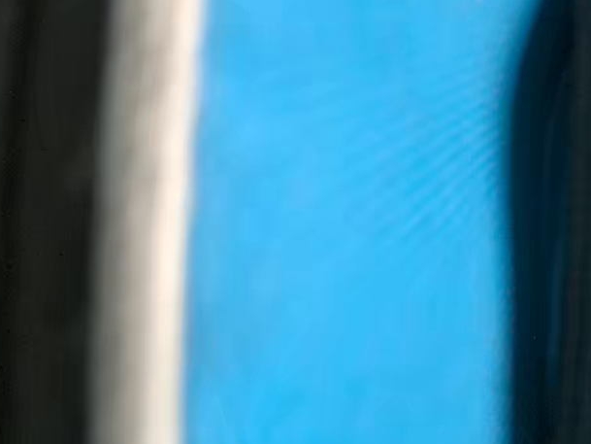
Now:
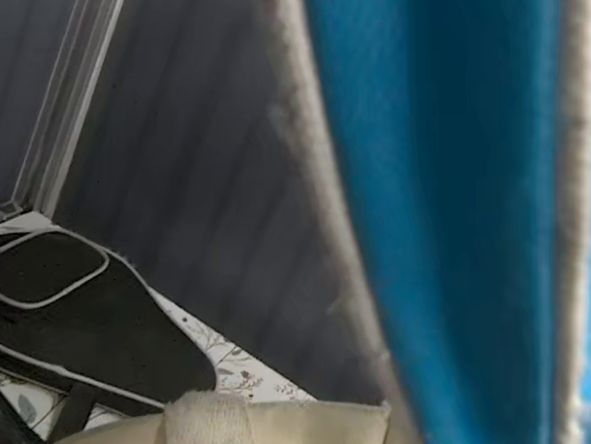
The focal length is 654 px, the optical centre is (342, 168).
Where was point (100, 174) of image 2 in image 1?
hidden
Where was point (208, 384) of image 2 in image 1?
hidden
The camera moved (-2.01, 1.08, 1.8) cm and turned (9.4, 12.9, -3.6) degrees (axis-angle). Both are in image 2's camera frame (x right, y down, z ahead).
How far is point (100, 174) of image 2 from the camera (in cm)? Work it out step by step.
In image 1: hidden, so can't triangulate
Depth by eye ≈ 82.5 cm
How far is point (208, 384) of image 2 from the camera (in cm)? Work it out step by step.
In image 1: hidden, so can't triangulate
Depth by eye ≈ 64.9 cm
